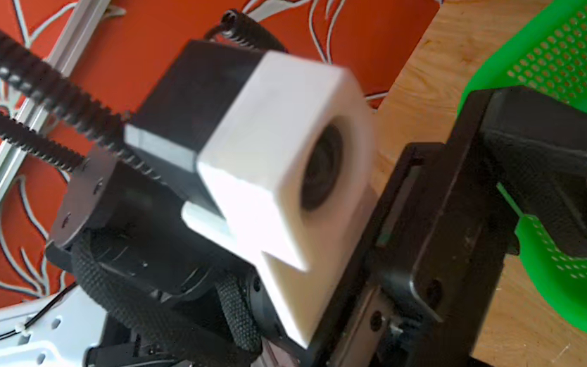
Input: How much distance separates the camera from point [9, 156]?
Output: Approximately 59 cm
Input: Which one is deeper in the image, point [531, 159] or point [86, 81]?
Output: Point [86, 81]
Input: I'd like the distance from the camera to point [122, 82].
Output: Approximately 63 cm
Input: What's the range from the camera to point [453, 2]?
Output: Approximately 70 cm
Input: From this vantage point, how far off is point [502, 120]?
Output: Approximately 15 cm
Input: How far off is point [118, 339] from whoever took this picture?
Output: Approximately 29 cm
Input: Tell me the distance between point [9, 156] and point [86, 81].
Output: Approximately 13 cm
